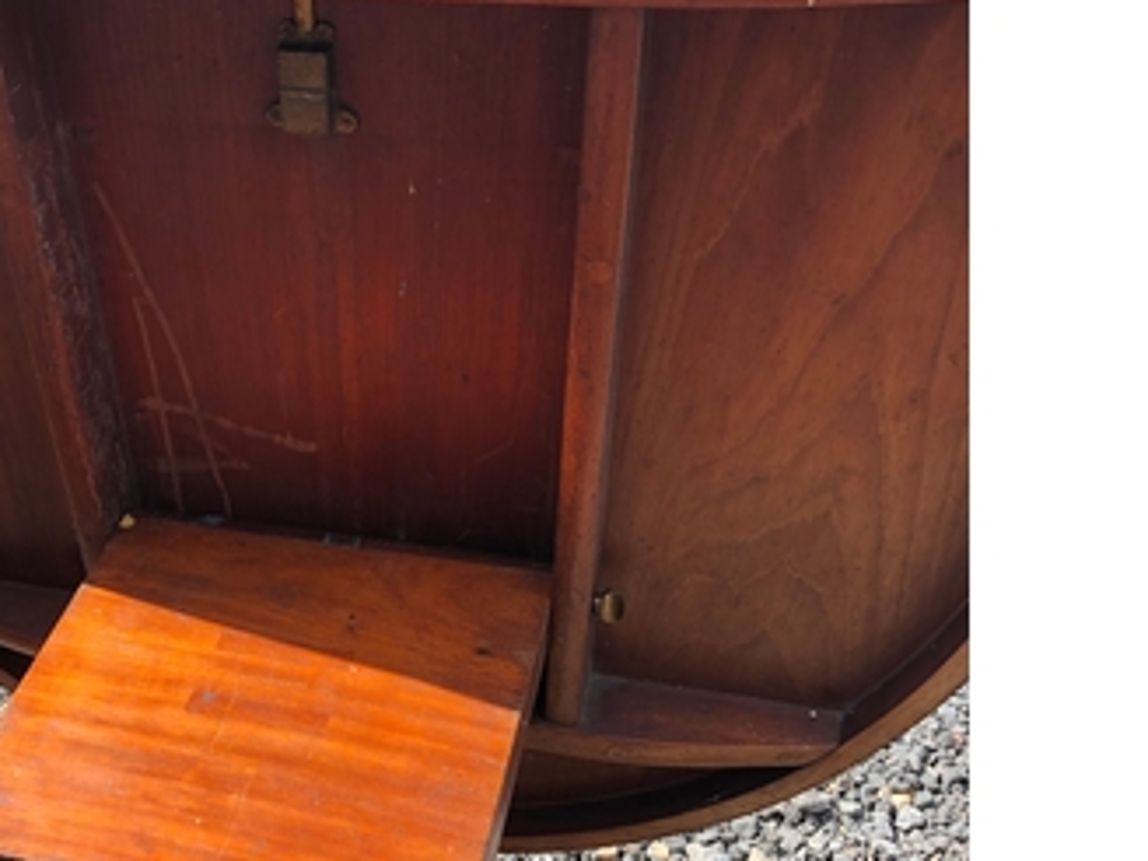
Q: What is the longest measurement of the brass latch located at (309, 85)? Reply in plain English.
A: It measures roughly 0.2 ft.
